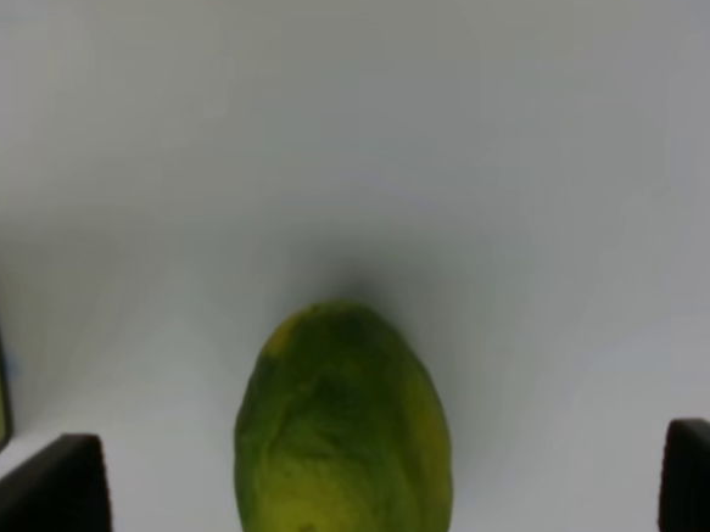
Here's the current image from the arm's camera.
Q1. Is the surface at x=682, y=498 more than 30 centimetres from where the picture was taken? True or false?
A1. False.

Q2. Is the surface at x=308, y=340 further away from the camera than the surface at x=558, y=233? True or false?
A2. False.

Q3. how far away is the surface at x=127, y=196 from the surface at x=604, y=157
[centimetres]
A3. In the real scene, the surface at x=604, y=157 and the surface at x=127, y=196 are separated by 15 centimetres, point to point.

